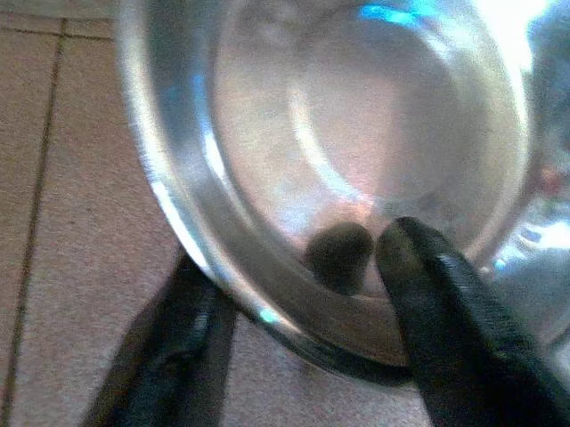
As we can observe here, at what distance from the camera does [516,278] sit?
0.415 feet

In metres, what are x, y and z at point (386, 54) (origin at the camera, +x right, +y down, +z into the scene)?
(0.034, -0.056, 0.125)

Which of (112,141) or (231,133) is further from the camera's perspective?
(112,141)

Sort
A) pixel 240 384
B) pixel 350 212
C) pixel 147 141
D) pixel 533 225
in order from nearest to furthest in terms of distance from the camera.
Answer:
1. pixel 147 141
2. pixel 240 384
3. pixel 350 212
4. pixel 533 225

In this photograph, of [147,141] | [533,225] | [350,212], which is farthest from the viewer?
[533,225]

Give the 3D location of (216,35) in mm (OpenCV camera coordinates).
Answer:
(-19, -47, 94)

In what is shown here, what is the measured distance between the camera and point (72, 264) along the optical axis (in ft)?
0.322

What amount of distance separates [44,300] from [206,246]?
0.186 feet

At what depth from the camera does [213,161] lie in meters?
0.093

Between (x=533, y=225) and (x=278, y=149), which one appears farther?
(x=533, y=225)

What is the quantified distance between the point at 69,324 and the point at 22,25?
0.385 feet

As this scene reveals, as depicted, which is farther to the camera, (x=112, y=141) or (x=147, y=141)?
(x=112, y=141)

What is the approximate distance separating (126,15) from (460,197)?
0.393 feet

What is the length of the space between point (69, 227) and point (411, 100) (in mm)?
118

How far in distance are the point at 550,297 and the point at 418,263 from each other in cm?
7.4

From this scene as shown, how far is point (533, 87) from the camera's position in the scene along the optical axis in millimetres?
141

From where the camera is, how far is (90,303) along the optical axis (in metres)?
0.094

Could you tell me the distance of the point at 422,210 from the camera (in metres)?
0.126

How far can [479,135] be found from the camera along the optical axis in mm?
138

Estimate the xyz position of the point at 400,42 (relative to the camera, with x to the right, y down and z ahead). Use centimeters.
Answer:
(4.0, -6.1, 12.8)

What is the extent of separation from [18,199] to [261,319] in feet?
0.274

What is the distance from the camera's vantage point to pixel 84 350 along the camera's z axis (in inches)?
3.49

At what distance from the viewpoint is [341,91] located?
0.119m
